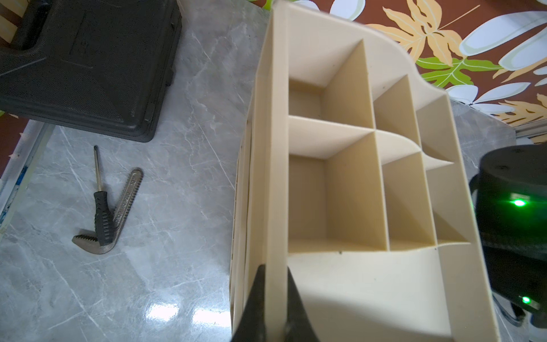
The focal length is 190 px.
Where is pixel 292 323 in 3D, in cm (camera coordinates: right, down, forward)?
(0.7, 4.6, 6.1)

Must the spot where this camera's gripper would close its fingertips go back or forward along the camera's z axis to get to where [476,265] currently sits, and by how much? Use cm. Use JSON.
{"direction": "forward", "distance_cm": 5.2}

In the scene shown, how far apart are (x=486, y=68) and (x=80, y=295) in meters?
0.925

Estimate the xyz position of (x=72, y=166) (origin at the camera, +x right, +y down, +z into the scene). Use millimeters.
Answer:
(-305, -4, 294)

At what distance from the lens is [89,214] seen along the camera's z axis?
0.290 meters

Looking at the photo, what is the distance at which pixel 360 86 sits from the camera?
0.455ft

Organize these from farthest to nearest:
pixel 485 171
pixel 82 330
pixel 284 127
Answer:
pixel 82 330 > pixel 485 171 > pixel 284 127

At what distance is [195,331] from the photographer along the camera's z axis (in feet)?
0.997

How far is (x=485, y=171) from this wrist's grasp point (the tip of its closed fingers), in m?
0.168

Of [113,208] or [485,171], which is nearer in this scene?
[485,171]

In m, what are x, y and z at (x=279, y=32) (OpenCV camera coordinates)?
(0.004, -0.070, 0.105)

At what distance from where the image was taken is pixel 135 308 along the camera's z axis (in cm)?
28.8

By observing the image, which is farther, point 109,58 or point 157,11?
point 157,11

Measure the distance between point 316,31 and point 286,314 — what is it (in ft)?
0.500

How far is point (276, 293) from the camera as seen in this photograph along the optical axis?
0.069m

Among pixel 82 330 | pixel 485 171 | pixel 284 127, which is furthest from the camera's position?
pixel 82 330

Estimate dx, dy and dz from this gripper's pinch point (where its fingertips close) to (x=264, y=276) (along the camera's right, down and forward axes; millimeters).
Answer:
(-3, -12, -21)

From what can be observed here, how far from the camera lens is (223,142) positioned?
1.184 feet

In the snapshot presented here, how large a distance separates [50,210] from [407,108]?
1.517 ft

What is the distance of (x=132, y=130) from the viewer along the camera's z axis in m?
0.273

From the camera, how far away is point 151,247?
305mm

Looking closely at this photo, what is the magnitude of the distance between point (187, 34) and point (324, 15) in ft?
1.163

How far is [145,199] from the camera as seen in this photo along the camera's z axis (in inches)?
12.32

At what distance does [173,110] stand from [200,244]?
0.226 metres

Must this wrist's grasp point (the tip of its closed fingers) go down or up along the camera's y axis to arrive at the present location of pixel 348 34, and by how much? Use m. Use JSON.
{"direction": "up", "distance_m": 0.139}

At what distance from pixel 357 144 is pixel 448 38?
515 mm
